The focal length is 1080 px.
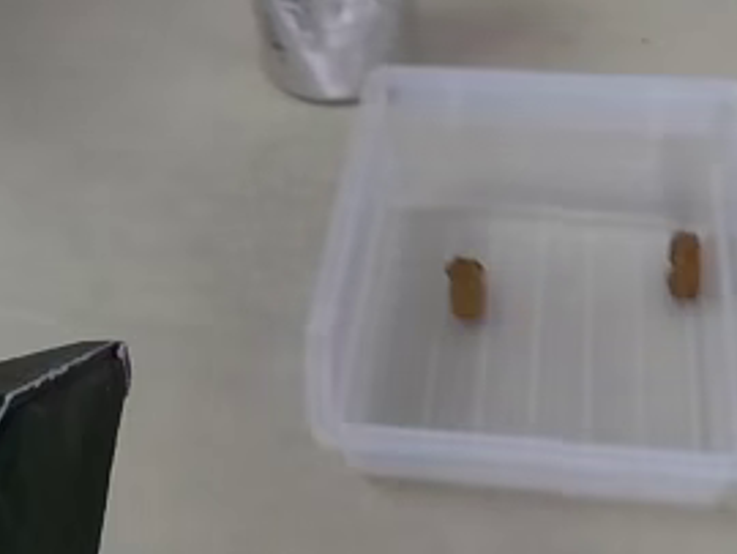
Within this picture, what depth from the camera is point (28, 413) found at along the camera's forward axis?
78 millimetres

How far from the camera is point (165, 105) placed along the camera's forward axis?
1.175 ft

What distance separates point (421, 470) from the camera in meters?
0.26

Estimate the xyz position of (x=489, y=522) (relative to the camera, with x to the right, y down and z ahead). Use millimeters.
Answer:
(28, 58, 253)

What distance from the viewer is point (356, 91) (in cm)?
35.2

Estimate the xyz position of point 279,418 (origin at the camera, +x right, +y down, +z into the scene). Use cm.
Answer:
(-2.2, 3.6, 27.3)

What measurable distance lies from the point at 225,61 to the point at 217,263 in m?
0.09

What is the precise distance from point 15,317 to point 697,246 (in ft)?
0.61

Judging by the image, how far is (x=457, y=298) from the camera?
11.29 inches

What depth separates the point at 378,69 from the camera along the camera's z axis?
13.52 inches

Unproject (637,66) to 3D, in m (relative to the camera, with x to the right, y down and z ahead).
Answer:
(0.089, -0.070, 0.359)

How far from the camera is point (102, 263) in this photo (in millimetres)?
312

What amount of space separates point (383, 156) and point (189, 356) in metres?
0.08

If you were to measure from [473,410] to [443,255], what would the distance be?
0.177 ft

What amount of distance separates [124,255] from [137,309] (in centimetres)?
2.2

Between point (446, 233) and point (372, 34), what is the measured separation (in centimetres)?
7.4

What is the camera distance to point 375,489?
26.0 centimetres

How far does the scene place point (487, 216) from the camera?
12.43 inches
